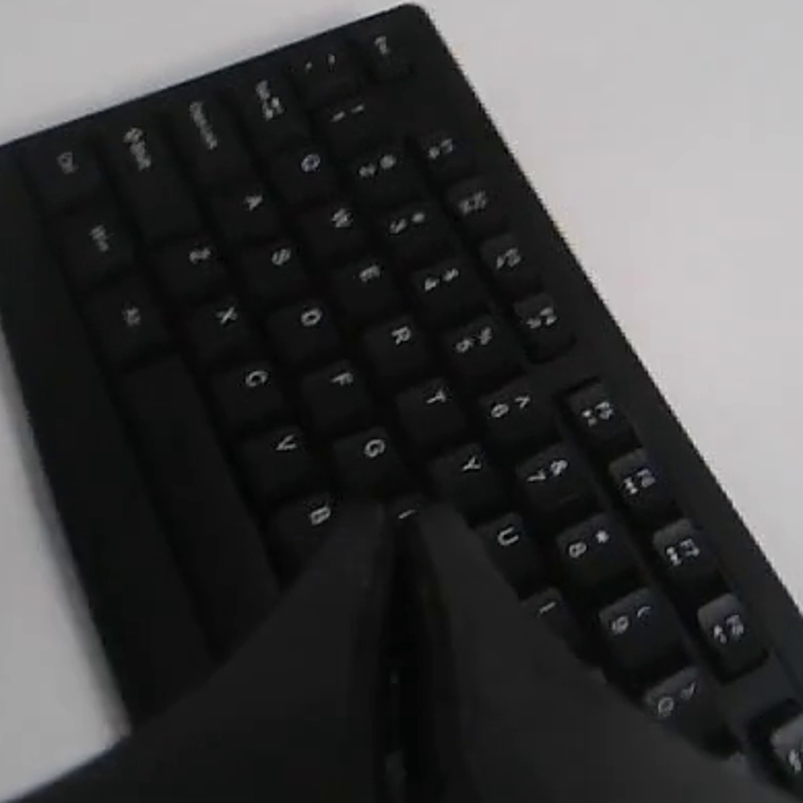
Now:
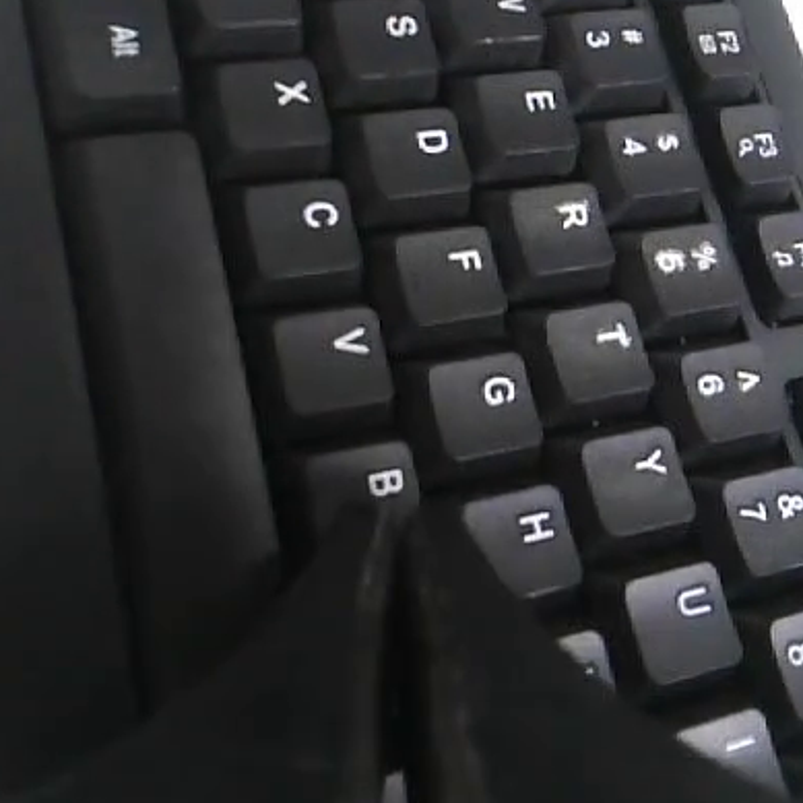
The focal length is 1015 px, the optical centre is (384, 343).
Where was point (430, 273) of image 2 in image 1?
[322, 393]
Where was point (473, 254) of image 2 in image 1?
[346, 375]
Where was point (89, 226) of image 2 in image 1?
[137, 420]
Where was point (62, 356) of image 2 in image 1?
[139, 491]
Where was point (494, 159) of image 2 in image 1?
[348, 318]
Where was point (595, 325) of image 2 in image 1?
[425, 394]
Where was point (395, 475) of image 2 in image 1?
[325, 510]
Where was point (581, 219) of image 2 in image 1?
[406, 336]
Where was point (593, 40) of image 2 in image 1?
[396, 227]
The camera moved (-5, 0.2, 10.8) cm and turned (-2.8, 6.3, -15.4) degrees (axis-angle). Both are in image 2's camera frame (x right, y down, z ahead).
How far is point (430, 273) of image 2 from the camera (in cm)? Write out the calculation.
Same point in image 1: (322, 393)
Lens distortion: small
Without the rotation = (322, 393) rotated by (2.8, -6.3, 15.4) degrees = (206, 311)
Disparity in x = 206 − 430 = -224 px
Pixels from centre = 206 − 384 = -178 px
Depth = (focal length × move right − pixels from centre × move ahead) / disparity = (1015 × (-5) − (-178) × 10.8) / (-224) = (-5075 − (-1922.4)) / (-224) = -3152.6 / (-224) = 14.1 cm
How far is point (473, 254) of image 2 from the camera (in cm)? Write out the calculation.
Same point in image 1: (346, 375)
Lens distortion: small
Without the rotation = (346, 375) rotated by (2.8, -6.3, 15.4) degrees = (234, 300)
Disparity in x = 234 − 473 = -239 px
Pixels from centre = 234 − 384 = -150 px
Depth = (focal length × move right − pixels from centre × move ahead) / disparity = (1015 × (-5) − (-150) × 10.8) / (-239) = (-5075 − (-1620)) / (-239) = -3455 / (-239) = 14.5 cm
